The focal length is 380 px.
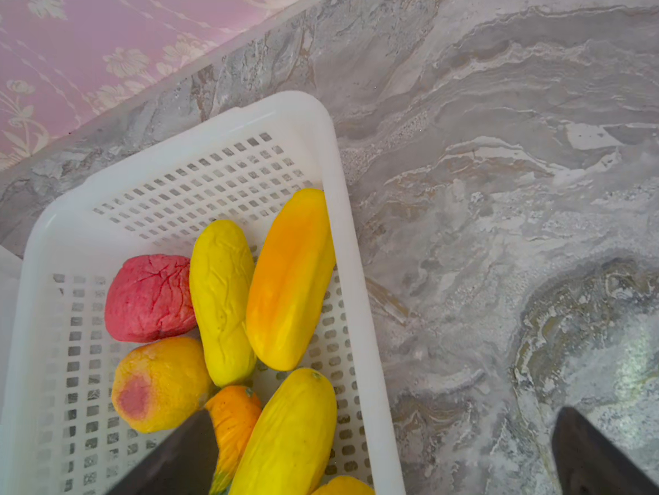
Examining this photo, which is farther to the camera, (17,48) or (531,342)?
(17,48)

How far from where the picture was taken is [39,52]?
1.447ft

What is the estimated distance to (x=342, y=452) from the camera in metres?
0.285

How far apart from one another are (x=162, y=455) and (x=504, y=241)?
0.797 ft

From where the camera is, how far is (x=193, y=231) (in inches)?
13.79

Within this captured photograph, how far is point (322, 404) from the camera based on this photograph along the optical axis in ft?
0.859

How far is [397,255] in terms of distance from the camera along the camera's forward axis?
0.297 metres

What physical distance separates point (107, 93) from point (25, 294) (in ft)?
0.965

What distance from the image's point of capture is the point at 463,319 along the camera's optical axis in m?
0.265

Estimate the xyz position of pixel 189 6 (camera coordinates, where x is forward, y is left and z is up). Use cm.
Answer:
(41.2, 14.7, 24.5)

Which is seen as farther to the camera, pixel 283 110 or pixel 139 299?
pixel 139 299

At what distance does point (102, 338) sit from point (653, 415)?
0.395 metres

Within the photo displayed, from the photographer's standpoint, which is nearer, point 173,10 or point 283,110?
point 283,110

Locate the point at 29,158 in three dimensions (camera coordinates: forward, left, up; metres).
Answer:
(0.565, 0.400, 0.116)

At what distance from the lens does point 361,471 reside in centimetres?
27.6

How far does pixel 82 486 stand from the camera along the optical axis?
306 millimetres

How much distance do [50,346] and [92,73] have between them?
31.6 cm

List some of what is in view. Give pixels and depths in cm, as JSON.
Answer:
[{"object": "fruit", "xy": [283, 282], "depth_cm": 27.8}, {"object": "white perforated basket", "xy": [189, 161], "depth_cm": 28.0}]
